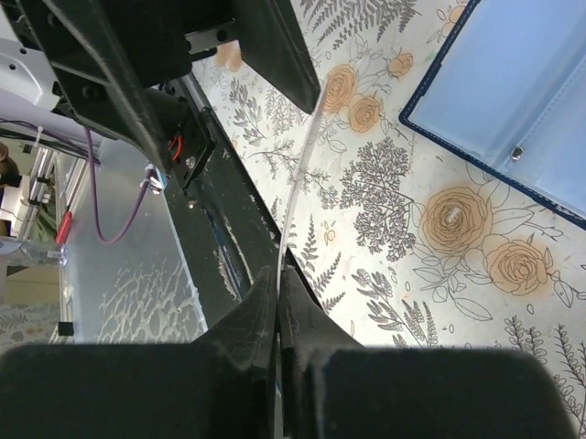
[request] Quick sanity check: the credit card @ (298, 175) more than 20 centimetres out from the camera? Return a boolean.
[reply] True
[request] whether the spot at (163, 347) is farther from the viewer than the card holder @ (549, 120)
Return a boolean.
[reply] False
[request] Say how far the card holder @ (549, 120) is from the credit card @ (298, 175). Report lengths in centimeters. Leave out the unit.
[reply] 18
